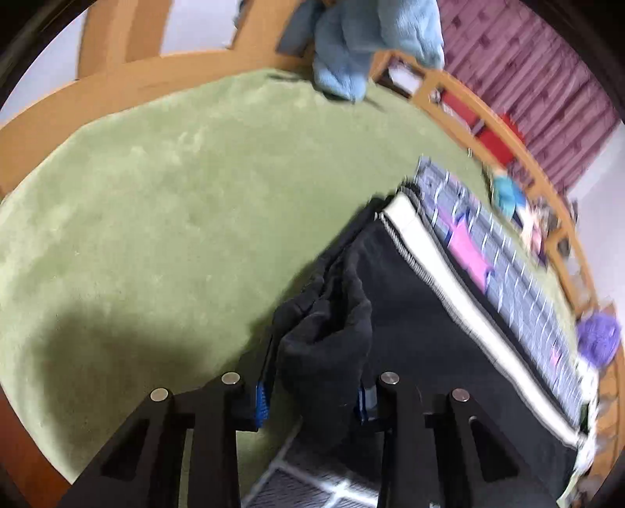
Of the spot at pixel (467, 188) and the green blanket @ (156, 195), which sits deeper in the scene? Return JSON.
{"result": "spot at pixel (467, 188)"}
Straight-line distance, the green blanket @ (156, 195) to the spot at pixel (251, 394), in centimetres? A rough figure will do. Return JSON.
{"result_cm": 13}
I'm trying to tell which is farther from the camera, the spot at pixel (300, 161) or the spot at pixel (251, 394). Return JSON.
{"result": "spot at pixel (300, 161)"}
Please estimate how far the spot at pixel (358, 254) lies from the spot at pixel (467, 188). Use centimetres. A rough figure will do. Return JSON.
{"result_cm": 58}
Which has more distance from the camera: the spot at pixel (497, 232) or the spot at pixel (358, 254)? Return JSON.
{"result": "spot at pixel (497, 232)"}
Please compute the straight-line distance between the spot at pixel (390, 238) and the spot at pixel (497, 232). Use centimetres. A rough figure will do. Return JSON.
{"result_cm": 34}
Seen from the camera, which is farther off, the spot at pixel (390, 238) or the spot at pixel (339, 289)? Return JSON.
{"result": "spot at pixel (390, 238)"}
